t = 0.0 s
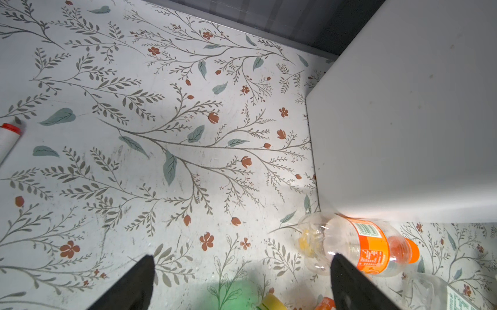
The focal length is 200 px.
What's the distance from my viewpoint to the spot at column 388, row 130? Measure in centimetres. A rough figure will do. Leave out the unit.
19

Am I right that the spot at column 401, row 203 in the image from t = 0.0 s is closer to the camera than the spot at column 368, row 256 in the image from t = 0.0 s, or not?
Yes.

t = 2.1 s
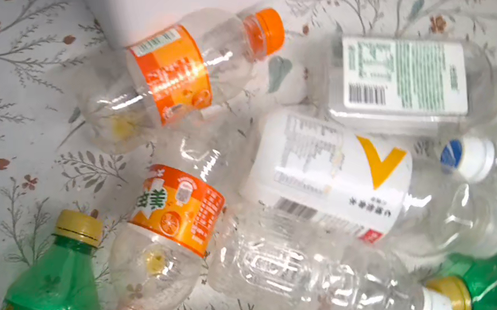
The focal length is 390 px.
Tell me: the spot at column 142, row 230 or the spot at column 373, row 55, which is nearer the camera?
spot at column 142, row 230

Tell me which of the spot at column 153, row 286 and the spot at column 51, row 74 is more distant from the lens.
spot at column 51, row 74

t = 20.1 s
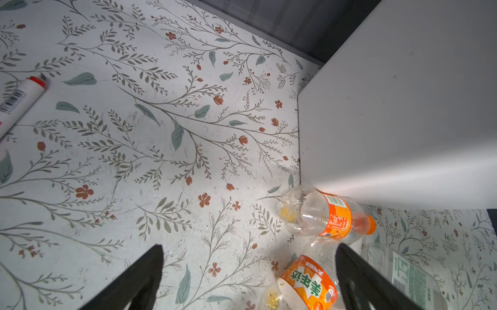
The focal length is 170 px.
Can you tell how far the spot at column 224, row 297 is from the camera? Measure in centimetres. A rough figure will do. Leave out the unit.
21

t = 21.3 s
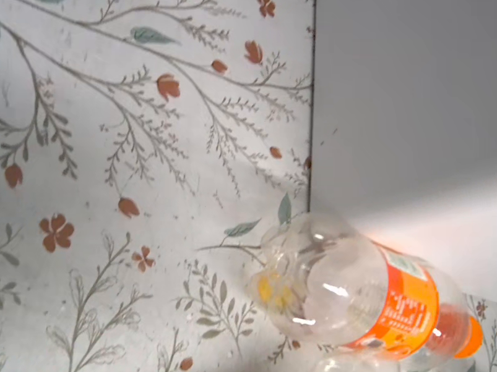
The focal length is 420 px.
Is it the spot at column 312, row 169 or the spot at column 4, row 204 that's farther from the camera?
spot at column 312, row 169

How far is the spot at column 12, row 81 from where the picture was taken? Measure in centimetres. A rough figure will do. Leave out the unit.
19

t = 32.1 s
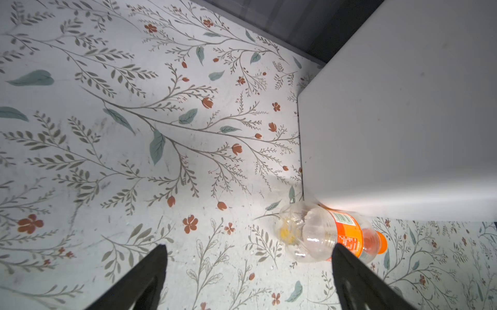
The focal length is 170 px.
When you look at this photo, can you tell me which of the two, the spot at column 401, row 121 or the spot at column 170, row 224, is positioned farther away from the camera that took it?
spot at column 170, row 224

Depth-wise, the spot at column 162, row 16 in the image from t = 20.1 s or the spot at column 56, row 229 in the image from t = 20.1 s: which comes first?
spot at column 56, row 229 in the image from t = 20.1 s

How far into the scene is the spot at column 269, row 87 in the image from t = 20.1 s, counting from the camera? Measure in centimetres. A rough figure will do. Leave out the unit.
34

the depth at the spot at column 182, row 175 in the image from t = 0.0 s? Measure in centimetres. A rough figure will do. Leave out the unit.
23

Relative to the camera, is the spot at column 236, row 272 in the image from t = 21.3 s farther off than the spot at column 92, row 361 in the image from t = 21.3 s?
Yes.

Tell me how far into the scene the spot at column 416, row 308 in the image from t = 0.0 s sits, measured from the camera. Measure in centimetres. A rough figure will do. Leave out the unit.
26

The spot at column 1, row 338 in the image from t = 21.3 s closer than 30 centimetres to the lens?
Yes.

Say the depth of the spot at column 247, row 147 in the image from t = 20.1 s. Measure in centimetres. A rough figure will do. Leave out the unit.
28

